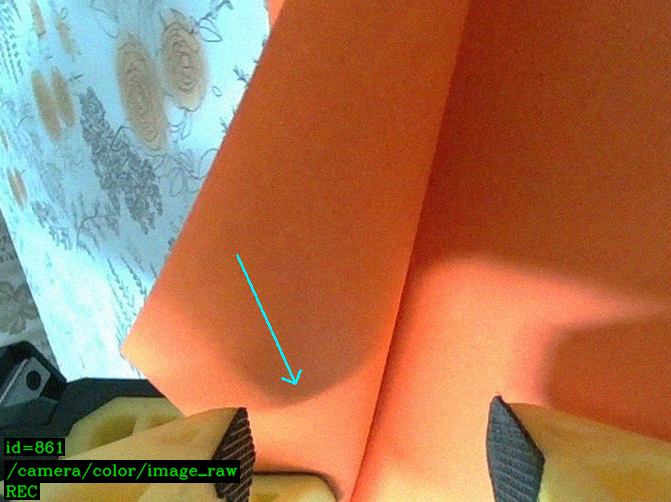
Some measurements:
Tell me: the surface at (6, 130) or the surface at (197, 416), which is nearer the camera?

surface at (197, 416)

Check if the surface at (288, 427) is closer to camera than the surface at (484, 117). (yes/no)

No.

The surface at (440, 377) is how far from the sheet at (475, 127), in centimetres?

5.2

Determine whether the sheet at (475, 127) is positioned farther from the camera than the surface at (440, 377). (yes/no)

No.

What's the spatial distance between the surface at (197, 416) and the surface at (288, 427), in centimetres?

2.7

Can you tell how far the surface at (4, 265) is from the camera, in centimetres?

67.7

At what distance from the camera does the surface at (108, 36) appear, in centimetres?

20.2

